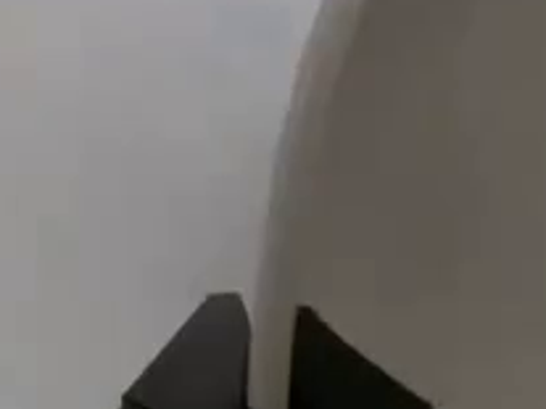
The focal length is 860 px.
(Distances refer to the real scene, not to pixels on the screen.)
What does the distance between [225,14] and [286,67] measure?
14mm

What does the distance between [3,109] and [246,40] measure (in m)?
0.05

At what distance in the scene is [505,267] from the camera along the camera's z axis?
0.13m

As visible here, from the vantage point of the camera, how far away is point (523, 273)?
129 mm

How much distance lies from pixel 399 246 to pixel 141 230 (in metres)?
0.05

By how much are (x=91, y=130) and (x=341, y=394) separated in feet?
0.31

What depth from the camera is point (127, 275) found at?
158mm

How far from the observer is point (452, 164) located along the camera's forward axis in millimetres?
123

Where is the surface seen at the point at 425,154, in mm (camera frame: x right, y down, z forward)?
(21, -7, 121)

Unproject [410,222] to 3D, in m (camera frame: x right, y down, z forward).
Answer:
(0.019, 0.003, 0.122)

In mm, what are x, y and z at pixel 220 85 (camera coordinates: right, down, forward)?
(-10, -21, 152)

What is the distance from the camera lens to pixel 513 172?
127 millimetres

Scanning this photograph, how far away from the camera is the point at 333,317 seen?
118 millimetres

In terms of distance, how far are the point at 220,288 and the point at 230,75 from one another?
0.04 m

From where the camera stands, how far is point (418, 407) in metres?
0.08

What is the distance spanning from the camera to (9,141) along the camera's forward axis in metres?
0.16

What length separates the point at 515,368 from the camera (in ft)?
0.43

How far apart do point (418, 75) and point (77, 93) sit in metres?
0.07
